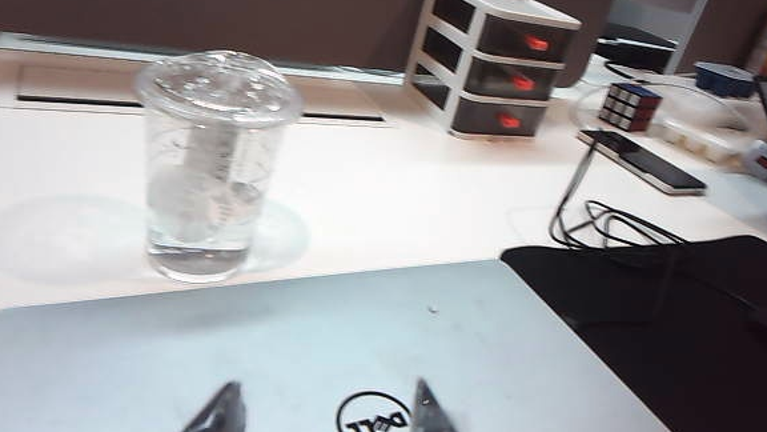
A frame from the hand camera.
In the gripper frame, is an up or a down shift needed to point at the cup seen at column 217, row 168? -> You'd move down.
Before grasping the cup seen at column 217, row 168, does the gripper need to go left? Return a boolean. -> true
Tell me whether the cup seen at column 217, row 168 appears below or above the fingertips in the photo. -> In the photo, the cup seen at column 217, row 168 is above the fingertips.
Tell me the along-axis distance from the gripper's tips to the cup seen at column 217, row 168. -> Something like 22.7 cm.
